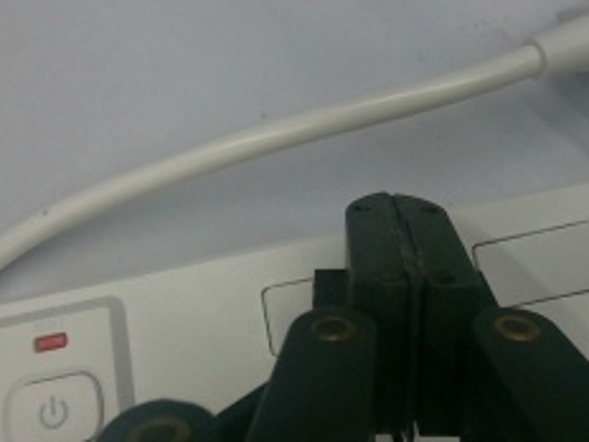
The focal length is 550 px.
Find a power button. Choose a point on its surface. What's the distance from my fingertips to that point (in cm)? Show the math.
Where the fingertips would meet: at (385, 239), depth: about 11.2 cm
Power button: at (52, 420), depth: about 10.7 cm
Forward = object depth - fingertip depth = 10.7 - 11.2 = -0.5 cm
Right of the fingertips: about -6.5 cm
Down from the fingertips: about 3.5 cm
Straight-line distance = sqrt(forward^2 + right^2 + down^2) = sqrt((-0.5)^2 + (-6.5)^2 + 3.5^2) = 7.4 cm
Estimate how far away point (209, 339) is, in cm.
11.1
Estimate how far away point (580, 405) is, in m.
0.057
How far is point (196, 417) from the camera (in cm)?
5.9
